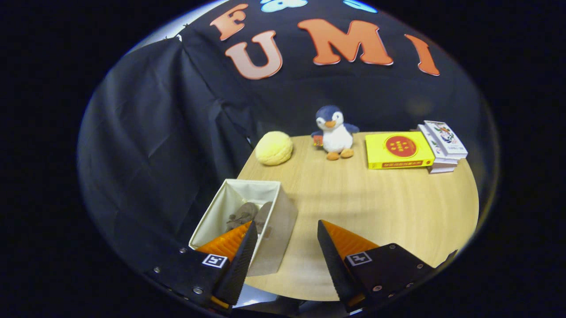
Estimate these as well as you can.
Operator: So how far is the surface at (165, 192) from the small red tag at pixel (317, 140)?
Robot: 32.7 inches.
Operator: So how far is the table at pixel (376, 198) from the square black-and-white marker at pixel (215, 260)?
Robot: 18.1 inches.
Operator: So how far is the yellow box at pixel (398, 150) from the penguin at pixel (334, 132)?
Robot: 10.4 inches.
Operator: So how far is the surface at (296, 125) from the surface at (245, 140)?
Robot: 16.1 inches.
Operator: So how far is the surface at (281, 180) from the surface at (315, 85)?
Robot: 20.8 inches.
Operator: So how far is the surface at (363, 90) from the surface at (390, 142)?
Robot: 11.7 inches.
